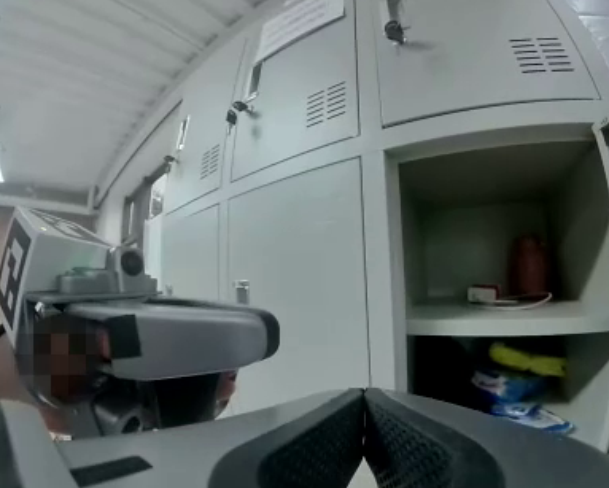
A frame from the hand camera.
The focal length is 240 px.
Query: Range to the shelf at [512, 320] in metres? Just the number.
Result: 0.198
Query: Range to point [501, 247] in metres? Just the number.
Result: 0.456
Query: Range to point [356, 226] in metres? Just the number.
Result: 0.284
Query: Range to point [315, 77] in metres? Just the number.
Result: 0.363
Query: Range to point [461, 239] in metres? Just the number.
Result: 0.524
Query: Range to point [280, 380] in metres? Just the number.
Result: 0.339
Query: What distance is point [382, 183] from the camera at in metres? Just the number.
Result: 0.269
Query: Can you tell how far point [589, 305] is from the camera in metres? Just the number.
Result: 0.199
